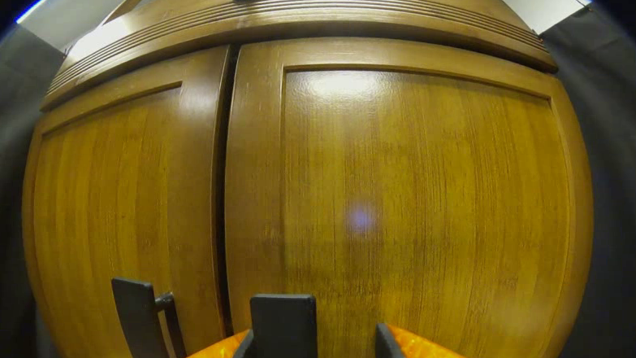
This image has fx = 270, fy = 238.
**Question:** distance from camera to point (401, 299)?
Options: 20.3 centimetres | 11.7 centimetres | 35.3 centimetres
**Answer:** 11.7 centimetres

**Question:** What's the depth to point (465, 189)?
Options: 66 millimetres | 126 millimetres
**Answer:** 126 millimetres

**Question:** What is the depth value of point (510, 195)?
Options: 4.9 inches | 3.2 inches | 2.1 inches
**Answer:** 4.9 inches

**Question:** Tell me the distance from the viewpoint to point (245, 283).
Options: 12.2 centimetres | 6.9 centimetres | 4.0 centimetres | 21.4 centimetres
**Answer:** 12.2 centimetres

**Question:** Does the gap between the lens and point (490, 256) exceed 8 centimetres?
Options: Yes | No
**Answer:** Yes

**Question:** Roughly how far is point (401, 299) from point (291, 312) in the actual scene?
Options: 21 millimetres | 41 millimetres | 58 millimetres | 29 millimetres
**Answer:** 58 millimetres

